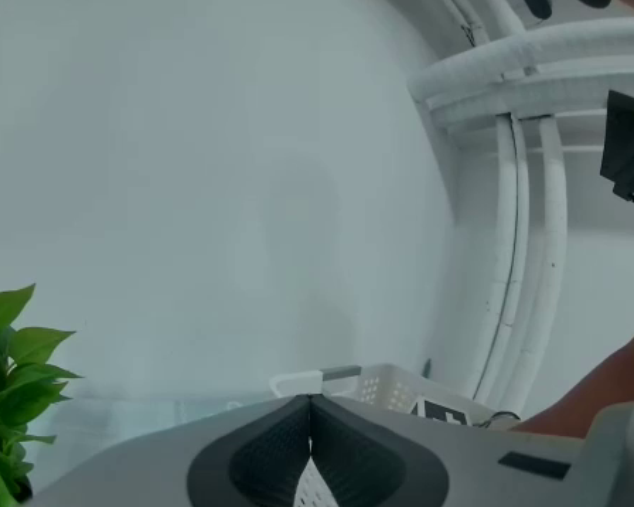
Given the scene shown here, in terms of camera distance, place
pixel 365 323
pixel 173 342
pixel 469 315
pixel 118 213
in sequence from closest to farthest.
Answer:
pixel 118 213
pixel 173 342
pixel 365 323
pixel 469 315

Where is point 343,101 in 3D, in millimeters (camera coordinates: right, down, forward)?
(84, -488, 629)

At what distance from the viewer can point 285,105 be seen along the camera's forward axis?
526 mm

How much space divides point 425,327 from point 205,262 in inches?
39.07

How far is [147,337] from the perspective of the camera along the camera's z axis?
0.354 m

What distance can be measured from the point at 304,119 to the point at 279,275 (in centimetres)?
43.1

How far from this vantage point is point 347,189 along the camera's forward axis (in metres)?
0.642

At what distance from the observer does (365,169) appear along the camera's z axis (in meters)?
0.684

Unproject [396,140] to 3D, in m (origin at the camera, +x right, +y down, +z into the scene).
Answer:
(0.304, -0.440, 0.776)

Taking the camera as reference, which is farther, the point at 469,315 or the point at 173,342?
the point at 469,315

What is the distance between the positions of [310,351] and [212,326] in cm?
29.4

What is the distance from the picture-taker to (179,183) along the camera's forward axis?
400mm

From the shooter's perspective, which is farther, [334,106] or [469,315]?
[469,315]

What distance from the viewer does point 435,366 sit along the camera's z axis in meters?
0.997

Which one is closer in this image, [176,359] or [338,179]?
[176,359]

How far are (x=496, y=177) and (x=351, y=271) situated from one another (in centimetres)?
99.8

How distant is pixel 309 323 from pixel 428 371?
88.7 cm

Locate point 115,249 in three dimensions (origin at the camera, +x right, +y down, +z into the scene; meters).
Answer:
(-0.396, -0.023, 0.331)

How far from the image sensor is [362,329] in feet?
2.299

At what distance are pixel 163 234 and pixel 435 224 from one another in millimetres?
1029

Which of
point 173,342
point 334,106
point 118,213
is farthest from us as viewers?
point 334,106

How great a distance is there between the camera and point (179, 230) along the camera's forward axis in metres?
0.403

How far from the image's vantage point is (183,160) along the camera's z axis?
1.322 feet
